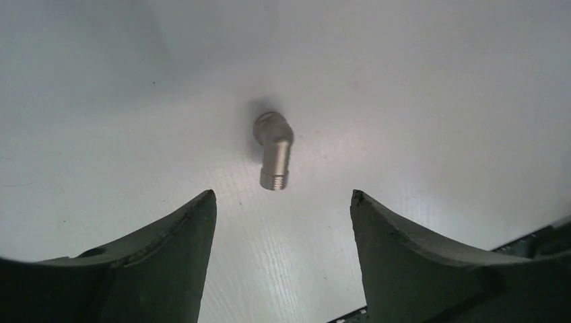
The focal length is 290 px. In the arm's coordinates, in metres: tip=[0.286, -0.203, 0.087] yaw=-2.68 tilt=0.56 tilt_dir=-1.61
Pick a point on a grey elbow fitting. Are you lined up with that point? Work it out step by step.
Grey elbow fitting: pixel (272, 129)
Where the gripper would land: (261, 159)
Offset right in the picture ≈ 0.009 m
Offset up in the picture ≈ 0.020 m
Picture right, in the arm's axes = (cos(yaw), sin(yaw)) = (cos(-2.68), sin(-2.68)) = (-0.895, -0.445)
Picture up, in the arm's axes = (-sin(yaw), cos(yaw)) = (0.445, -0.895)
Move = offset right * picture right + offset up * picture up = 0.009 * (-0.895, -0.445) + 0.020 * (0.445, -0.895) = (0.001, -0.022) m
Target = tip + move = (0.286, -0.203) + (0.001, -0.022) = (0.287, -0.225) m
Length of the move = sqrt(0.001^2 + (-0.022)^2) = 0.022 m
Lined up (within 0.02 m)? 0.022 >= 0.02, so no
